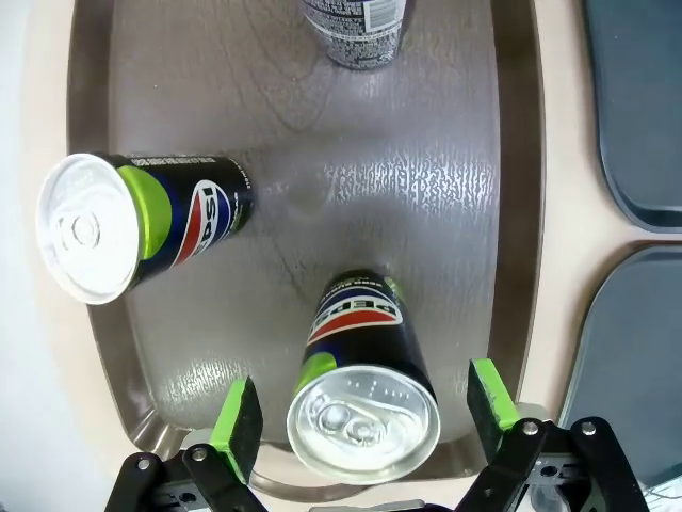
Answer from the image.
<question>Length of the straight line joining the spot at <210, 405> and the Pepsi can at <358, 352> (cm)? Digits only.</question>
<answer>20</answer>
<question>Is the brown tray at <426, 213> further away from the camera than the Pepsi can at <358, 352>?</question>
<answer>Yep</answer>
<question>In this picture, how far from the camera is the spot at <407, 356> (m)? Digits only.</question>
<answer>0.13</answer>
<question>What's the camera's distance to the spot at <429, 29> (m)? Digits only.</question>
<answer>0.19</answer>
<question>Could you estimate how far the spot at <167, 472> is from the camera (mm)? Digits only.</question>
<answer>90</answer>
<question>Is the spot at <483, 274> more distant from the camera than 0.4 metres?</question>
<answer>Nope</answer>
